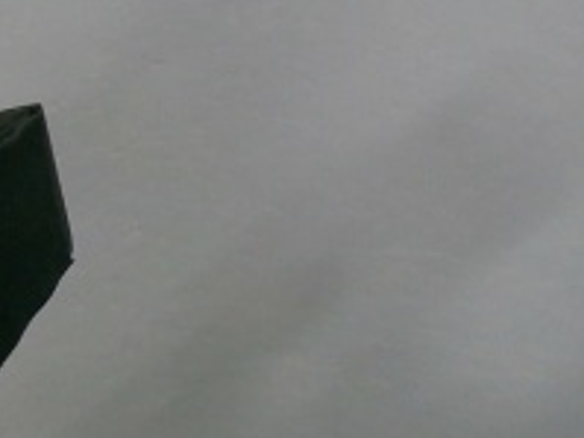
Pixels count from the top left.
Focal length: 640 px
Input: At what distance from the camera does pixel x=177, y=277 appear?
Output: 0.160m
Input: camera to pixel x=133, y=257 distance pls
Output: 0.162m
Input: Checking: how far is pixel x=127, y=307 from my camera right now?
Output: 0.159m
Input: How far away does pixel x=201, y=324 sit from the point where this was shot?
Output: 0.157m
Input: Check whether the distance from the camera to pixel x=60, y=57 exceeds 0.4m. Write 1 for yes and 0 for no.
Output: 0
Input: Work out how far pixel x=253, y=357 is from the camera's viewpoint.
Output: 0.154m
Input: What's the distance between pixel x=201, y=324 and pixel x=253, y=357?
Output: 0.015m
Input: Less than 0.063m from the camera: is that where pixel x=206, y=392 is? Write 1 for yes and 0 for no.
Output: 0
